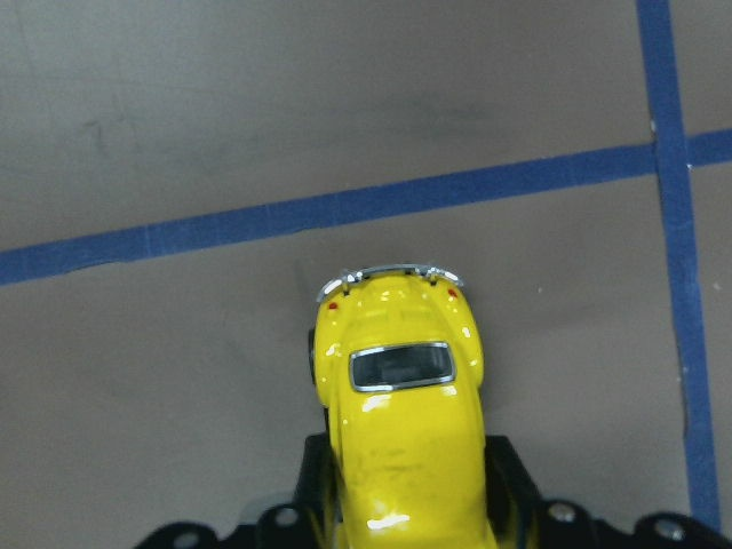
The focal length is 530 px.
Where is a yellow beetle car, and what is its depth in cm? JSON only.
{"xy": [395, 342], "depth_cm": 14.0}
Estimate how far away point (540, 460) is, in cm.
17.4
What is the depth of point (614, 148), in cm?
16.4
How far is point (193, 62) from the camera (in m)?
0.157
